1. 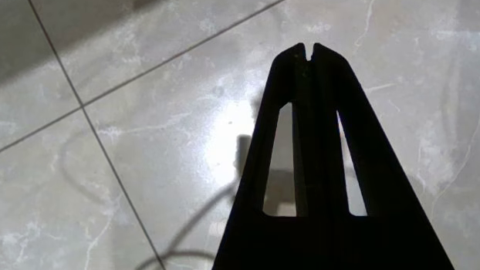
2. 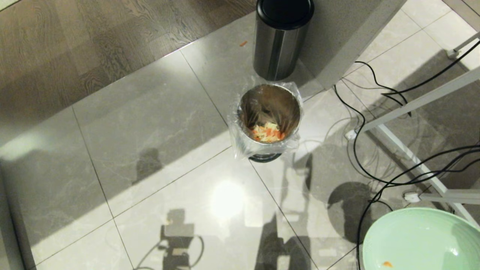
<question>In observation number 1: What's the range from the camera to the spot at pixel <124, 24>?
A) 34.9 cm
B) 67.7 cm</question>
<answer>B</answer>
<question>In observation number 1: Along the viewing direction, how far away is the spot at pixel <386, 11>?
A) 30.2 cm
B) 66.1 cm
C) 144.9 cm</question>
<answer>B</answer>
